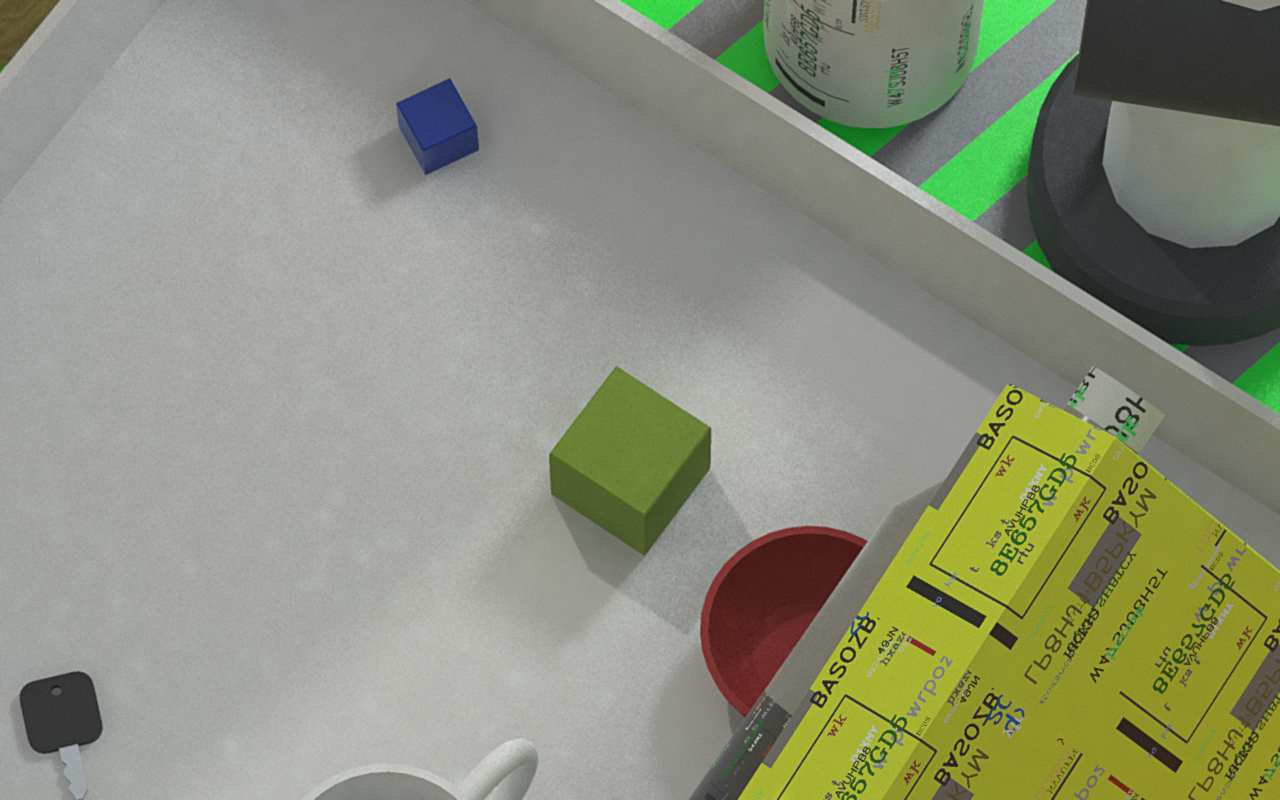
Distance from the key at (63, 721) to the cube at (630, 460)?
0.7 feet
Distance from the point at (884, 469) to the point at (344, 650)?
0.7 feet
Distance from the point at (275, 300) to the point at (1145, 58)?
1.2 feet
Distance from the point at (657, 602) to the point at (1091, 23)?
0.9 feet
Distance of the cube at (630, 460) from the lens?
6.0 feet
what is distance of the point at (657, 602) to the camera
6.0 feet
